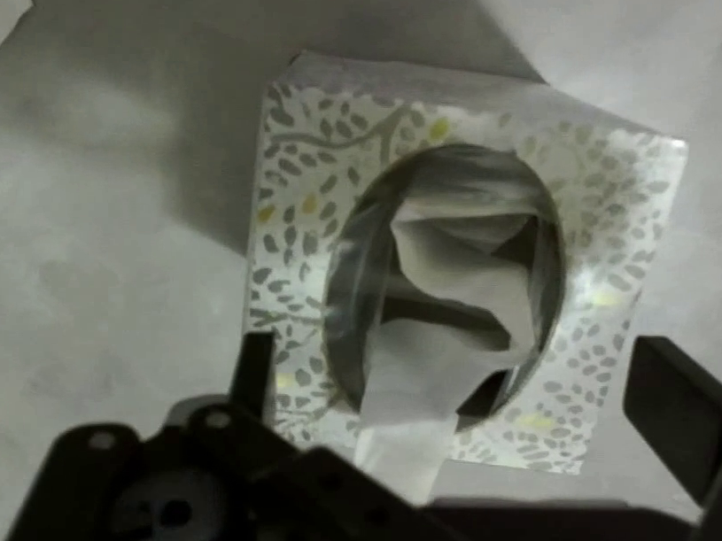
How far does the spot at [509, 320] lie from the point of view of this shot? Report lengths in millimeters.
179 mm

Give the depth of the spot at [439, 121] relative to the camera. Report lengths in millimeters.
175 mm

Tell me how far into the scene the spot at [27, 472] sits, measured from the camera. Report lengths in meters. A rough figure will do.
0.38 m

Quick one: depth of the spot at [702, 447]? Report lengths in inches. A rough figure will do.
5 in

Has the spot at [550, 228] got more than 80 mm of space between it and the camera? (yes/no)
yes

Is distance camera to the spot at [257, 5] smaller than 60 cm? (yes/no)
yes

